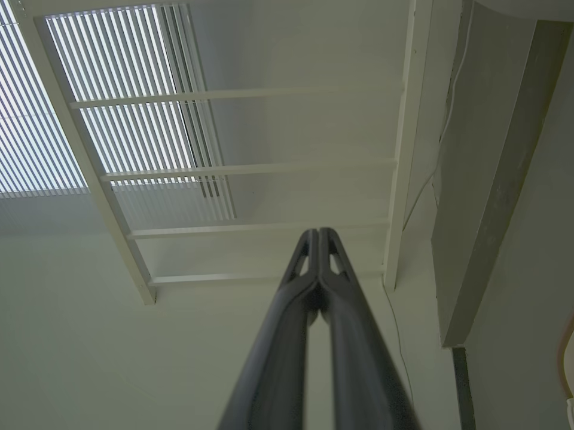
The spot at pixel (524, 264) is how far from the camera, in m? 0.635 meters
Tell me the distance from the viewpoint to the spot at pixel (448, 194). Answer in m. 0.864 meters
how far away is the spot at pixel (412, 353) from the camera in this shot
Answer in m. 0.948 meters
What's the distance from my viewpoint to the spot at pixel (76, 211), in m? 1.209 meters
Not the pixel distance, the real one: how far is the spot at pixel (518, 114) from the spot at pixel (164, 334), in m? 1.198 meters
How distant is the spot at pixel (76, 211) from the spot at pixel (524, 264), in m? 1.507 meters
